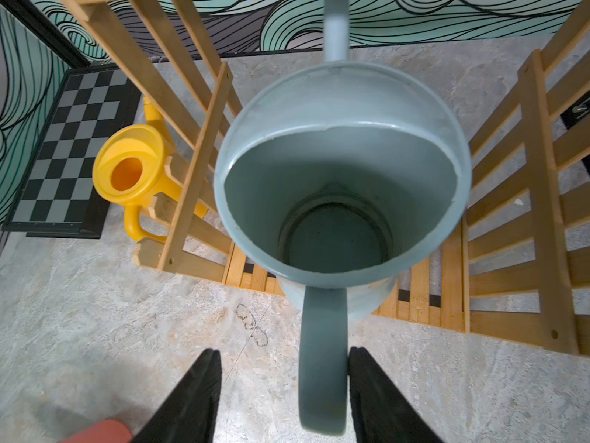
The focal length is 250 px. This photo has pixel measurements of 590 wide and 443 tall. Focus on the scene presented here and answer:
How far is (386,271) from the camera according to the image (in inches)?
4.30

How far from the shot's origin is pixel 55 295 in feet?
1.189

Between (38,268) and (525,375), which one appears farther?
(38,268)

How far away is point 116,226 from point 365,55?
479 mm

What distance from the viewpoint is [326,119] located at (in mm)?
108

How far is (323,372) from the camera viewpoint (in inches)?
3.96

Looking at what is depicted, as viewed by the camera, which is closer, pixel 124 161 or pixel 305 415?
pixel 305 415

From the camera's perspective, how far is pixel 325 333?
106 mm

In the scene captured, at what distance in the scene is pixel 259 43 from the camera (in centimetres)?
46.1

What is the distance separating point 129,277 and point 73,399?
0.161m

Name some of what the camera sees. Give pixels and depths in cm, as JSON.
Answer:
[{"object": "pale blue container", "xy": [340, 114], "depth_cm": 10.8}, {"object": "wooden shelf rack", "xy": [540, 191], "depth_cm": 18.9}]

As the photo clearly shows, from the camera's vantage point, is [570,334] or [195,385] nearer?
[195,385]

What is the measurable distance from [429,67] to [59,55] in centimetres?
74.6

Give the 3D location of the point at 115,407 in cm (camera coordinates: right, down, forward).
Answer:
(-23.3, 22.4, 31.0)

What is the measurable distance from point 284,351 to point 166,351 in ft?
0.518

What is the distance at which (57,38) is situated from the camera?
49.1cm

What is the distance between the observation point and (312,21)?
421 mm

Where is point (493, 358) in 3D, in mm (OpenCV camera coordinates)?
(211, 137, 282)
